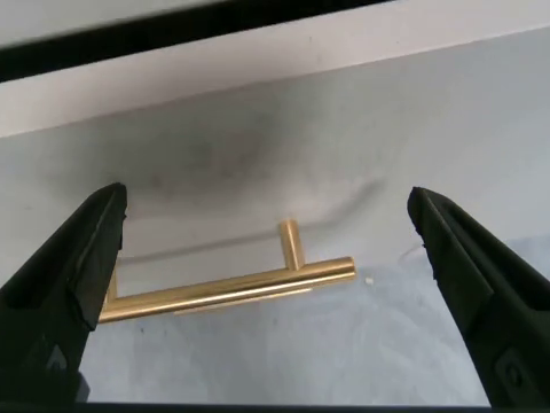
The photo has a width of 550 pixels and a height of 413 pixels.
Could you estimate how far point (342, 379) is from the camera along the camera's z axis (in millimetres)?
594

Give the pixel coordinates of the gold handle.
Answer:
(220, 291)

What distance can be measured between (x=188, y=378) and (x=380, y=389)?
0.305m

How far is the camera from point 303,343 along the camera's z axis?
0.616m

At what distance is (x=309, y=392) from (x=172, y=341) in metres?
0.240

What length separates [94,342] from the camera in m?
0.626

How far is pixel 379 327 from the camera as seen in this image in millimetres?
617

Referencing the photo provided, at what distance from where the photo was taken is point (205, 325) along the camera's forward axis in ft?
2.074

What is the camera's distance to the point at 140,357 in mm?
621

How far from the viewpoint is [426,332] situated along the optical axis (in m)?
0.612

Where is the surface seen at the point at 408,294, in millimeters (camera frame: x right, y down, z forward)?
(215, 143, 632)

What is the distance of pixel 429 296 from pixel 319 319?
181 millimetres

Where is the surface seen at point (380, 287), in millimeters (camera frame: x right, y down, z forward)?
(173, 134, 638)

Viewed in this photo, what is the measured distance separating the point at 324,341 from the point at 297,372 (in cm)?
6.6

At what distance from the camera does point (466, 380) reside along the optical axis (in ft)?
1.927
